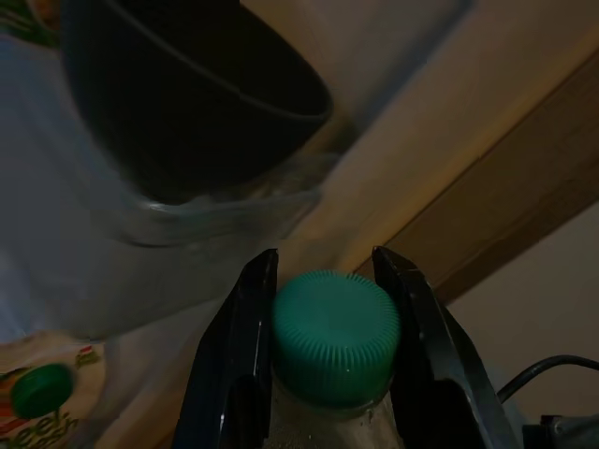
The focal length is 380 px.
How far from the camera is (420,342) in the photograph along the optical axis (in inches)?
3.06

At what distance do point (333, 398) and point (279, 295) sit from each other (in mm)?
23

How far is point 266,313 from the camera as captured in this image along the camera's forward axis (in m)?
0.079

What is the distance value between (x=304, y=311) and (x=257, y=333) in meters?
0.011

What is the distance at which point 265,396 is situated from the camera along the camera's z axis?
0.078 metres

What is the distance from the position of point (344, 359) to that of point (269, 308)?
0.065 ft

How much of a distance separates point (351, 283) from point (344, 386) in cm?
2.0

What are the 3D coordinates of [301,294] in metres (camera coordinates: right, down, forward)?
(0.000, 0.015, 0.078)

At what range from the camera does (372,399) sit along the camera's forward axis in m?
0.079

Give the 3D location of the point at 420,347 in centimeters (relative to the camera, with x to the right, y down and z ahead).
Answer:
(2.4, 2.6, 7.8)

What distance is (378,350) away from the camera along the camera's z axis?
0.244 ft

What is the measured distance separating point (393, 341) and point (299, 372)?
0.021 m

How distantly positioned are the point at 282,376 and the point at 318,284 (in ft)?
0.065

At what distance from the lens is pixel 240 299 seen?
0.265 feet

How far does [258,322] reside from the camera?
0.078 meters

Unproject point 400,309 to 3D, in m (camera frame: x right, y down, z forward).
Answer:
(0.020, 0.018, 0.079)

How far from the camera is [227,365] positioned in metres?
0.076

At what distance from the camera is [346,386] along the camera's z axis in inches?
2.90
